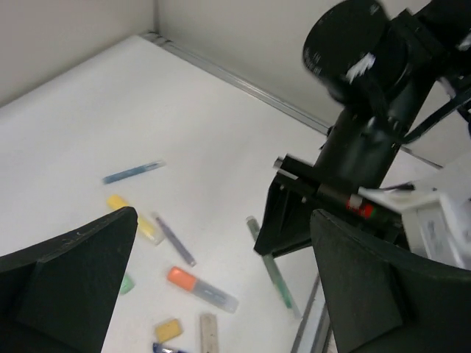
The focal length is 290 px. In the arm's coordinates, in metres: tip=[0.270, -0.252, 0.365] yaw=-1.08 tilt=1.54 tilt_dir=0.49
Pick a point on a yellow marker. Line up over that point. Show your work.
Yellow marker: pixel (169, 330)
Where the gripper would land: (177, 331)
Gap right in the image ~ -0.012 m
Gap up in the image ~ 0.001 m
Image right, in the arm's axes = (cos(yaw), sin(yaw)) = (cos(-1.08), sin(-1.08)) = (0.471, -0.882)
Image up, in the arm's axes = (-sin(yaw), cos(yaw)) = (0.882, 0.471)
Move = gap right * image right + gap up * image up = -0.012 * (0.471, -0.882) + 0.001 * (0.882, 0.471) = (-0.005, 0.011) m
New position = tip + move = (0.270, -0.252) + (-0.005, 0.011) = (0.265, -0.241) m
Distance to move = sqrt((-0.005)**2 + 0.011**2) = 0.012 m
Already lined up (within 0.02 m)? 0.012 < 0.02, so yes
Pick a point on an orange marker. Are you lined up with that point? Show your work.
Orange marker: pixel (177, 276)
Where the gripper would land: (177, 331)
Gap right in the image ~ -0.010 m
Gap up in the image ~ 0.077 m
Image right, in the arm's axes = (cos(yaw), sin(yaw)) = (cos(-1.08), sin(-1.08)) = (0.471, -0.882)
Image up, in the arm's axes = (-sin(yaw), cos(yaw)) = (0.882, 0.471)
Move = gap right * image right + gap up * image up = -0.010 * (0.471, -0.882) + 0.077 * (0.882, 0.471) = (0.063, 0.045) m
New position = tip + move = (0.270, -0.252) + (0.063, 0.045) = (0.333, -0.207) m
Distance to move = sqrt(0.063**2 + 0.045**2) = 0.077 m
Lined up (within 0.02 m)? 0.077 >= 0.02, so no
